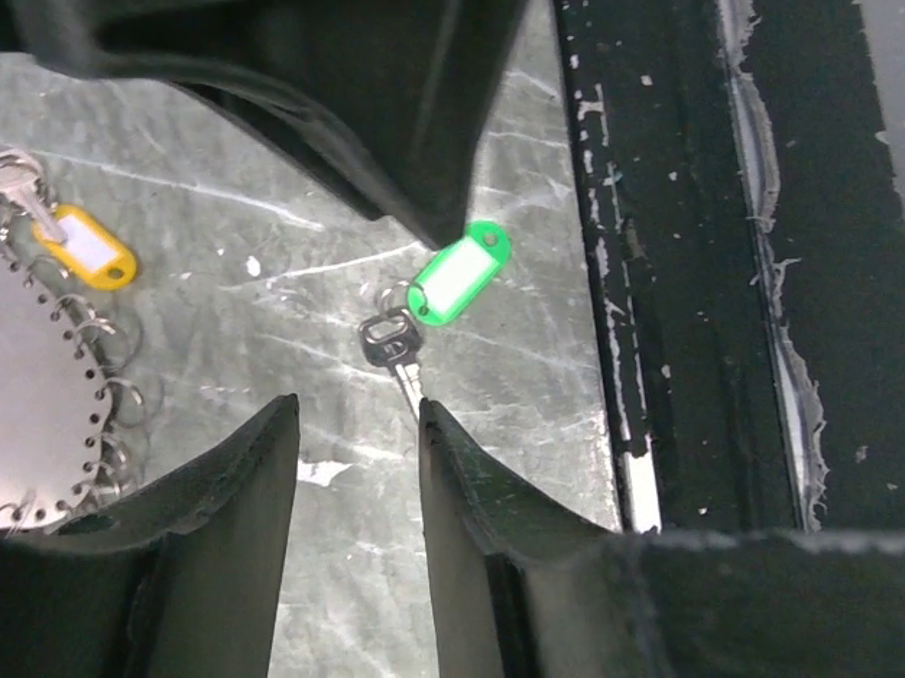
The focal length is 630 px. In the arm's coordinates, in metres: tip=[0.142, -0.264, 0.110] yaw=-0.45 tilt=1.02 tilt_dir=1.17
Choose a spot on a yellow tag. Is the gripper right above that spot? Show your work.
Yellow tag: pixel (93, 252)
Spot straight below the gripper: (390, 411)
Offset right in the picture: about -0.122 m
Offset up in the picture: about 0.063 m
Picture right, in the arm's axes = (cos(yaw), sin(yaw)) = (cos(-0.45), sin(-0.45)) = (0.900, -0.435)
Picture up, in the arm's axes = (-sin(yaw), cos(yaw)) = (0.435, 0.900)
Move = offset right * picture right + offset up * picture up = -0.122 * (0.900, -0.435) + 0.063 * (0.435, 0.900) = (-0.082, 0.110) m
Target = tip + move = (0.142, -0.264) + (-0.082, 0.110) = (0.060, -0.154) m
Length of the move = sqrt((-0.082)^2 + 0.110^2) = 0.137 m
Lined up (within 0.02 m)? 0.137 >= 0.02, so no
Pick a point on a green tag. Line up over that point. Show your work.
Green tag: pixel (467, 265)
Spot straight below the gripper: (390, 411)
Offset right in the picture: about 0.031 m
Offset up in the picture: about 0.057 m
Picture right, in the arm's axes = (cos(yaw), sin(yaw)) = (cos(-0.45), sin(-0.45)) = (0.900, -0.435)
Picture up, in the arm's axes = (-sin(yaw), cos(yaw)) = (0.435, 0.900)
Move = offset right * picture right + offset up * picture up = 0.031 * (0.900, -0.435) + 0.057 * (0.435, 0.900) = (0.053, 0.038) m
Target = tip + move = (0.142, -0.264) + (0.053, 0.038) = (0.195, -0.226) m
Length of the move = sqrt(0.053^2 + 0.038^2) = 0.065 m
Lined up to begin with (within 0.02 m)? 0.065 >= 0.02, so no
